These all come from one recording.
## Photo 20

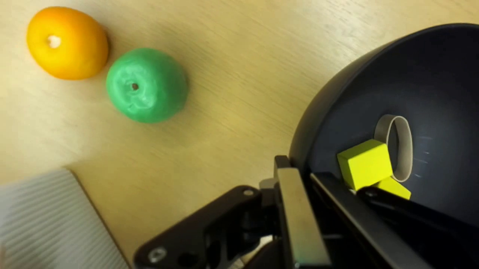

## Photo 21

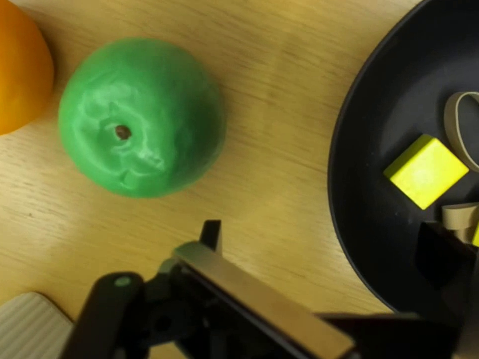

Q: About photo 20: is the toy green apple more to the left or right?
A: left
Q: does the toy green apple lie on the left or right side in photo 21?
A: left
